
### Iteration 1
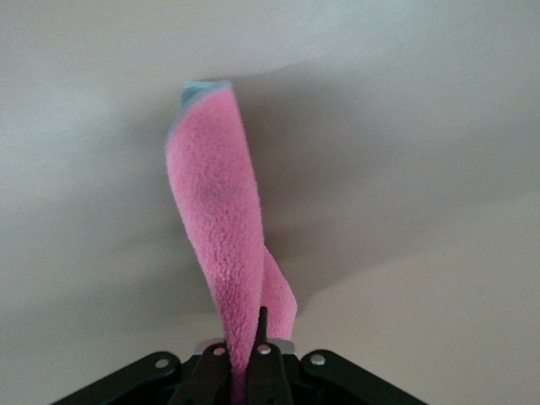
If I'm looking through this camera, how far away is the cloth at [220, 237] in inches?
5.5 inches
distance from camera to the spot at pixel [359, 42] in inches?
8.0 inches
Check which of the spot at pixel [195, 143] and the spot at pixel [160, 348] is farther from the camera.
The spot at pixel [160, 348]

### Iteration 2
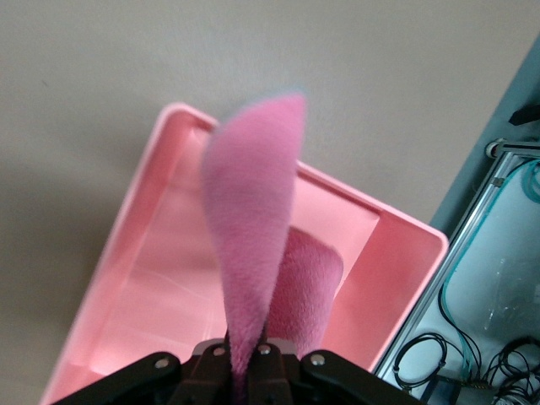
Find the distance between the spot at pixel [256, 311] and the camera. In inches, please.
5.3 inches
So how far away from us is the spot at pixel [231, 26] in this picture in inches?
11.7 inches
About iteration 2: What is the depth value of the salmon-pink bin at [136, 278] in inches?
13.4 inches
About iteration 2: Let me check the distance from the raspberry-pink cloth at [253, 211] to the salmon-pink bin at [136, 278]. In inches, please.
9.1 inches
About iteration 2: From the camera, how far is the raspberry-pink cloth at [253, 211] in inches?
6.5 inches
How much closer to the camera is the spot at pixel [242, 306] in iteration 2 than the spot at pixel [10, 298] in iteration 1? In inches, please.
6.3 inches
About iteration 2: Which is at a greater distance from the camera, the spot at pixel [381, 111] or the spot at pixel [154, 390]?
The spot at pixel [381, 111]
